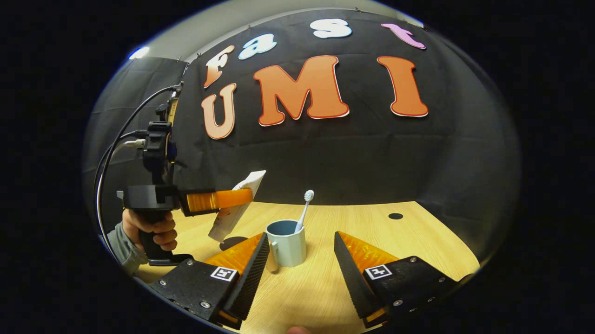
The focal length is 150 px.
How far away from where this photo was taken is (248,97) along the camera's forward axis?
53.9cm

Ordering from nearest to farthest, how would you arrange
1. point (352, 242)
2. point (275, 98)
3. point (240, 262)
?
1. point (240, 262)
2. point (352, 242)
3. point (275, 98)

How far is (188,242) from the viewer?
11.73 inches

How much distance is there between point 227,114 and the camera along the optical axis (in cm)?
60.6

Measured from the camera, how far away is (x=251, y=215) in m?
0.523

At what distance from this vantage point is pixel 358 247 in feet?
0.342

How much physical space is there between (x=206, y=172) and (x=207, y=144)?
205mm

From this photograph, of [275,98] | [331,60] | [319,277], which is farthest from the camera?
[275,98]

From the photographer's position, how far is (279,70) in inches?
17.73

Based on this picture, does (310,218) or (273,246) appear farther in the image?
(310,218)

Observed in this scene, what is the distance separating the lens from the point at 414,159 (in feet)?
1.324

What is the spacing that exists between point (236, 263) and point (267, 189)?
23.07 inches

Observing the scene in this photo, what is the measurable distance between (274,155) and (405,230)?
1.773 ft

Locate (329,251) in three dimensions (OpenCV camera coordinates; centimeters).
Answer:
(6.7, 19.8, 27.7)

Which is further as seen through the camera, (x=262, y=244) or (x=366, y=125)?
(x=366, y=125)

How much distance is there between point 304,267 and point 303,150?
43.0 cm

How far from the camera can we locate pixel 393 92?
0.351 m

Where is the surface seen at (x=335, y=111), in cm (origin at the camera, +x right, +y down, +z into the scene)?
(12.4, -22.4, 45.0)

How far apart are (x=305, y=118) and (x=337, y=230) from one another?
424mm

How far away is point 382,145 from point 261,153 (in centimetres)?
47.0

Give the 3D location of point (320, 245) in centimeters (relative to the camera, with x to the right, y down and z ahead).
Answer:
(5.1, 19.6, 30.6)

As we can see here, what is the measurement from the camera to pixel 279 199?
2.151 feet

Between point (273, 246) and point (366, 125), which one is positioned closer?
point (273, 246)
